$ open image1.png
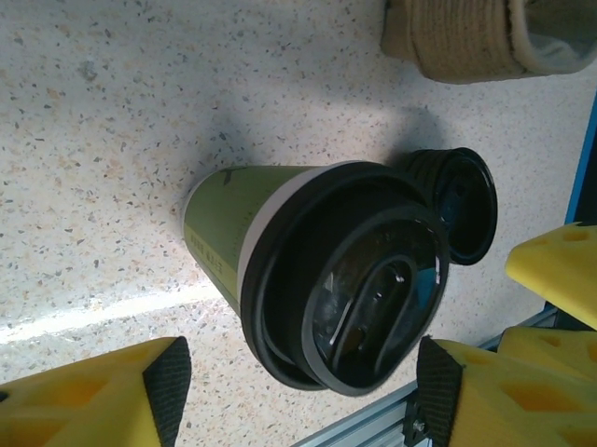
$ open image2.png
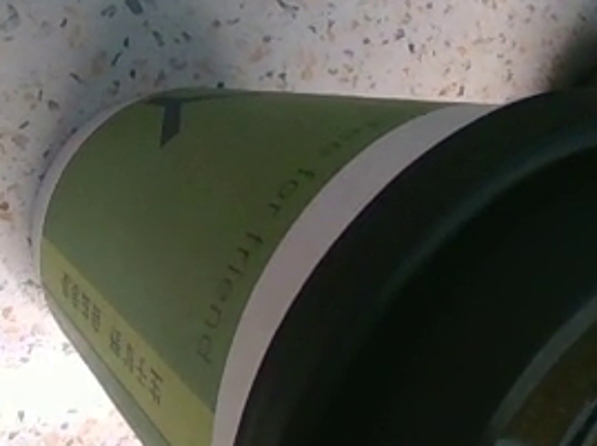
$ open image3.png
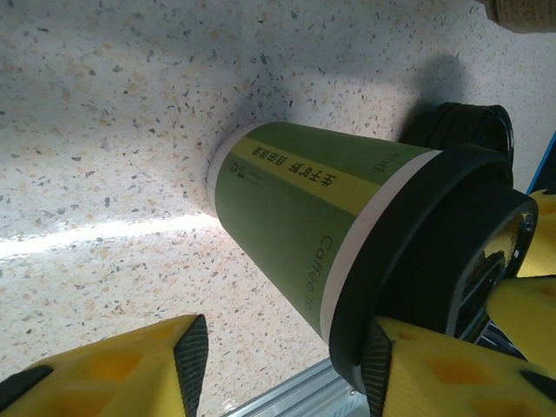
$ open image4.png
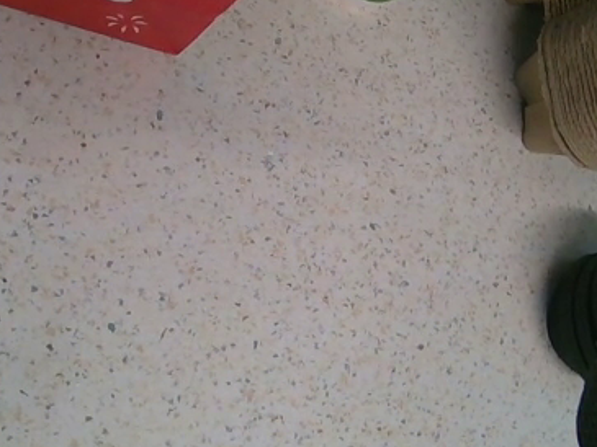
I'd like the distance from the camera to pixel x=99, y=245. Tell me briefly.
The camera is 0.293 m from pixel x=99, y=245.
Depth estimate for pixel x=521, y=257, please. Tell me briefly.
About 0.423 m.
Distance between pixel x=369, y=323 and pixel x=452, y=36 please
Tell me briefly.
I get 0.199 m.
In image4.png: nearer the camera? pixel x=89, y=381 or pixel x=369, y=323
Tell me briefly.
Should be pixel x=89, y=381.
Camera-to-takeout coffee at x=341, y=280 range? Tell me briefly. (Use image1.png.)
Around 0.116 m.
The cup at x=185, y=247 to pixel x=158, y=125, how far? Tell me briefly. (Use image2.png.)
It comes to 0.041 m.
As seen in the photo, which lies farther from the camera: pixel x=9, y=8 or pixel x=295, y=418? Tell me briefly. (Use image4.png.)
pixel x=295, y=418
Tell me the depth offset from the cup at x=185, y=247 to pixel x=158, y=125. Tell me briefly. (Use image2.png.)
Looks like 0.035 m.
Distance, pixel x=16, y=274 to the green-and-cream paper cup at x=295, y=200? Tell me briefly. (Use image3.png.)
Somewhere around 0.115 m.
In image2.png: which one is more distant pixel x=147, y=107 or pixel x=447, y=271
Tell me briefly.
Probably pixel x=147, y=107.
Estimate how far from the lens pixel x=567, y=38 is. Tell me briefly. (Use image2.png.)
Looks like 0.269 m.
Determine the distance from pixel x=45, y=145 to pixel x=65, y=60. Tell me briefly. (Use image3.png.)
Best guess: 0.031 m.
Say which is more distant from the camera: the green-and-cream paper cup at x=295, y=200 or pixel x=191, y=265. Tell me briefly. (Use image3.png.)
I think pixel x=191, y=265.
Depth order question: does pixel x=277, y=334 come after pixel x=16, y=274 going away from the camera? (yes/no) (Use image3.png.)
Yes.
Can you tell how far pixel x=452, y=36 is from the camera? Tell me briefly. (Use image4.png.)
Its depth is about 0.420 m.
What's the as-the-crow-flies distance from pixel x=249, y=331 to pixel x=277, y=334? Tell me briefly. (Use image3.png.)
They're about 0.032 m apart.
